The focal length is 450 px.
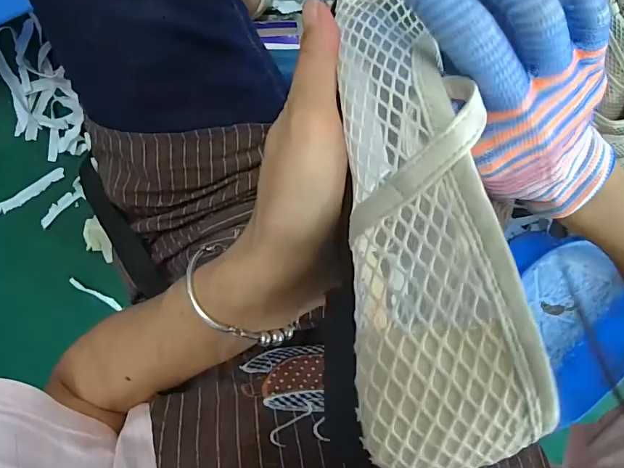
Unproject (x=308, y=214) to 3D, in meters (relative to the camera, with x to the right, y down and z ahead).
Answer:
(-0.001, -0.007, 0.153)

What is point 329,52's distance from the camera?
161 millimetres

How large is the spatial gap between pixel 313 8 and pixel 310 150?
6.3cm

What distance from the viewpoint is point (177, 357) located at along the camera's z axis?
0.752ft

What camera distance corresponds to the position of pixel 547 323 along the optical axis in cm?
99.0

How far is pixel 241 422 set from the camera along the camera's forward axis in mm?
207

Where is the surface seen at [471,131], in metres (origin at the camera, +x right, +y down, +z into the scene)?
(0.049, -0.031, 0.127)

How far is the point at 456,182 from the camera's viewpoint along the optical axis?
12.9cm

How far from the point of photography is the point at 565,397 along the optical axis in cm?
120.9

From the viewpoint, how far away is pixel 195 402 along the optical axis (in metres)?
0.220

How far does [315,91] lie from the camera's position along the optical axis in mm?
156

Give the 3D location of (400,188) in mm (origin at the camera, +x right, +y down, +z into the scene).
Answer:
(27, -14, 136)

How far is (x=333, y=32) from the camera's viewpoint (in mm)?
163

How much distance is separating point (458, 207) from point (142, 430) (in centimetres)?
18.9
